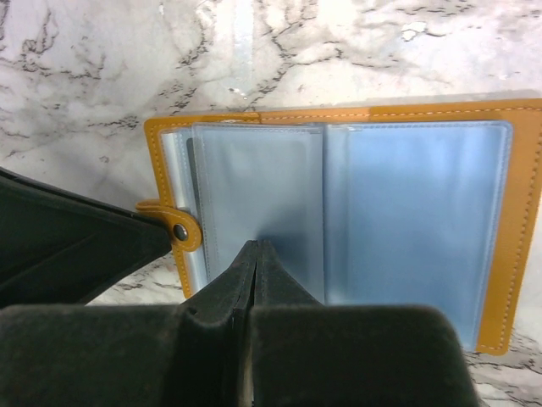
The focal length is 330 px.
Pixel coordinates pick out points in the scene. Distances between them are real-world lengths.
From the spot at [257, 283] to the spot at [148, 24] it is 11.9 centimetres.
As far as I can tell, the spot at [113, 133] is 16.6 centimetres from the camera.
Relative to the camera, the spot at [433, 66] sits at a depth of 11.6 centimetres.
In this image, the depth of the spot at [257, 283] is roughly 9.6 centimetres.
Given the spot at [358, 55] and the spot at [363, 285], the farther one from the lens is the spot at [363, 285].
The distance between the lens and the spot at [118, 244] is 14.9 centimetres.
